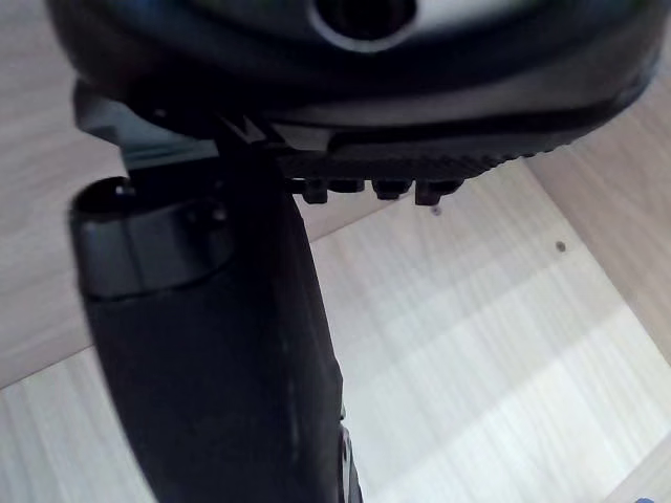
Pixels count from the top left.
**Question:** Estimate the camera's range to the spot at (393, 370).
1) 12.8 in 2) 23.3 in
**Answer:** 1

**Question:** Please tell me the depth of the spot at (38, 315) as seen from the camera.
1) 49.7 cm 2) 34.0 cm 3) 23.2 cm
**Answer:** 3

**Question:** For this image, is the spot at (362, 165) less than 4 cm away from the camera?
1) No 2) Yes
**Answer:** 1

